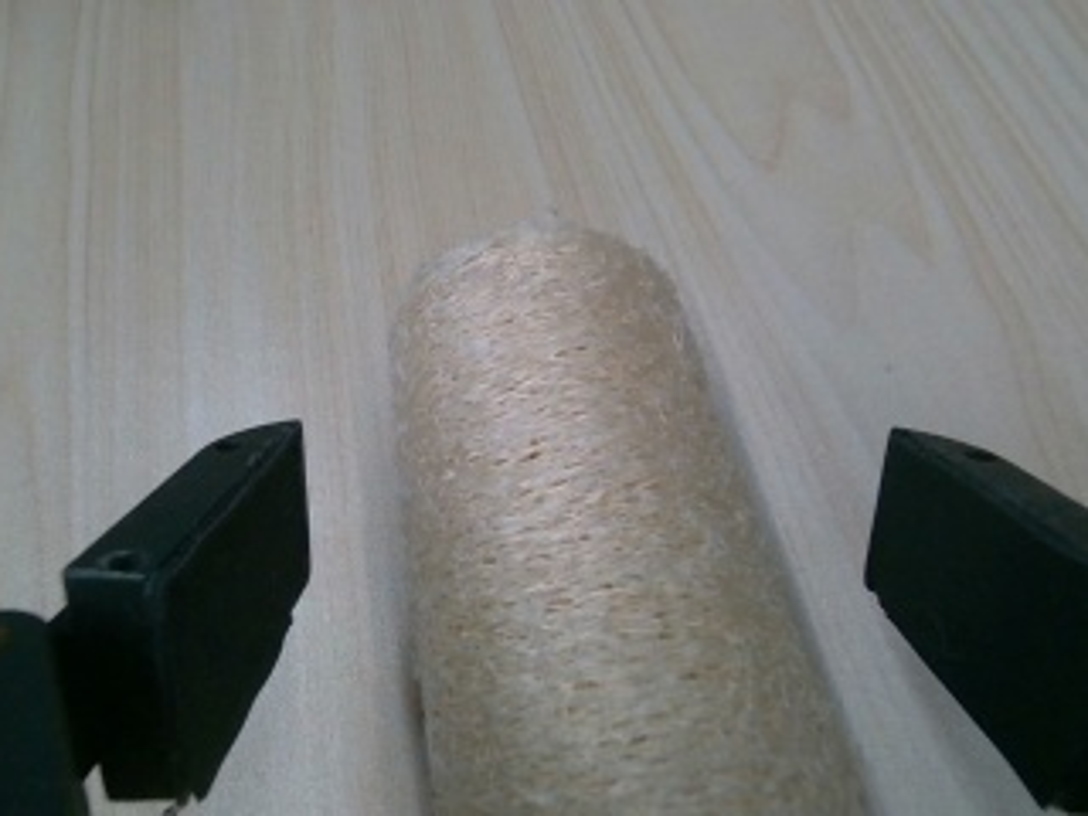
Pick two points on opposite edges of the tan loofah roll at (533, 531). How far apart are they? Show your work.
True span ≈ 4.3 cm
Opposite edges: (410, 543), (752, 512)
Span in the image = √((752 - 410)² + (543 - 512)²) = 343 px
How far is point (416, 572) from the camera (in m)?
0.095
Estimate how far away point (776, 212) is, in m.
0.156
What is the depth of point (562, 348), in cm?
9.2
